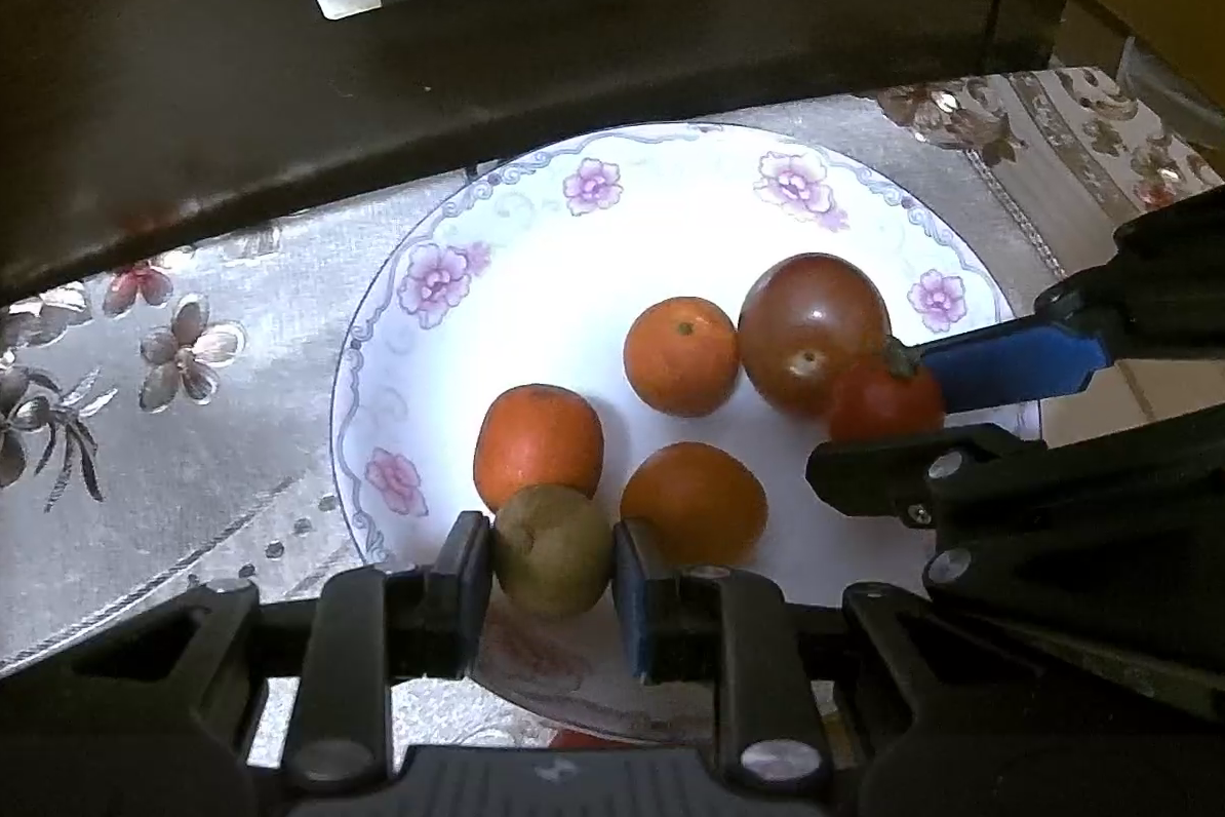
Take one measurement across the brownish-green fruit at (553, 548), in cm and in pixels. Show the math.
True size ≈ 2.7 cm
Endpoints: (553, 484), (553, 618)
Apparent size = 618 - 484 = 134 px
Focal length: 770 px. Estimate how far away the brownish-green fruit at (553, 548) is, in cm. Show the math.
Depth = focal length * true size / apparent size = 770 * 2.7 / 134 = 15.5 cm
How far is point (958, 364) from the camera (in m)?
0.15
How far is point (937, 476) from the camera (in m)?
0.12
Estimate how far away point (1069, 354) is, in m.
0.13
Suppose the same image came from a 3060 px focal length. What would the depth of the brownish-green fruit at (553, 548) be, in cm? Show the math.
Depth = focal length * true size / apparent size = 3060 * 2.7 / 134 = 61.7 cm
